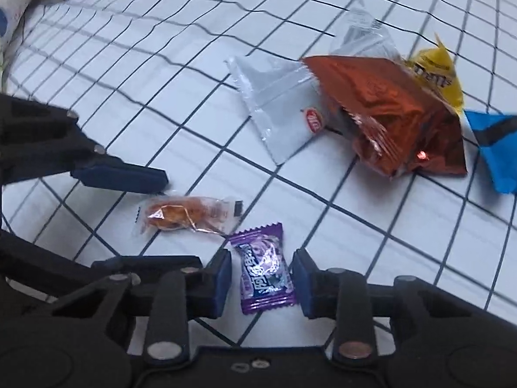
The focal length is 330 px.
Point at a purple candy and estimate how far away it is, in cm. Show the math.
Location: (264, 270)
Endpoints: (253, 229), (269, 309)
Span in pixels = √((269 − 253)² + (309 − 229)²) = 82 px
Actual span ≈ 4.3 cm
Distance = focal length × actual span ÷ span in pixels = 330 × 4.3 ÷ 82 = 17.3 cm
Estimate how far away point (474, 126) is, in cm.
17.6
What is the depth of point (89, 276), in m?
0.106
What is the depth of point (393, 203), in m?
0.178
